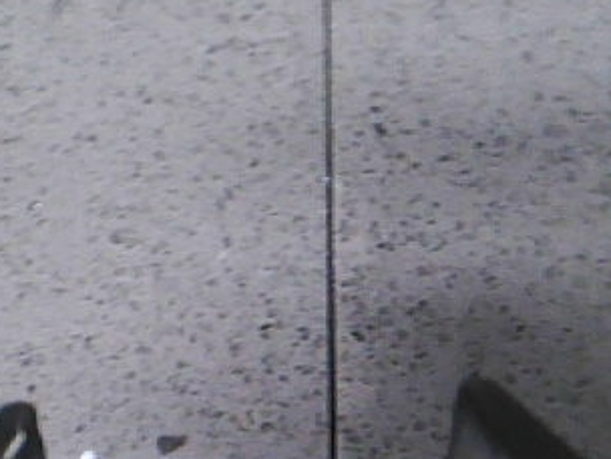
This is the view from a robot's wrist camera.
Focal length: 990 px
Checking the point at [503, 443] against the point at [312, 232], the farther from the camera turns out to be the point at [312, 232].
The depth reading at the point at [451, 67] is 27 cm.
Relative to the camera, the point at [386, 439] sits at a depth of 25 cm.
